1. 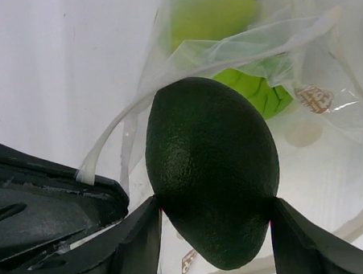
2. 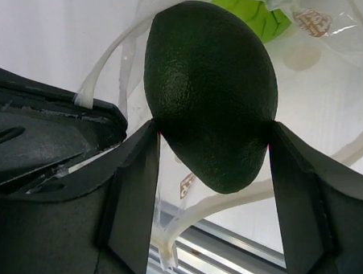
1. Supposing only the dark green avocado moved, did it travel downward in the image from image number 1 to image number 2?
No.
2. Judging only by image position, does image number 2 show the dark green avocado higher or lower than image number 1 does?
Higher.
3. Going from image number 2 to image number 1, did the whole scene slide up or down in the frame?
Down.
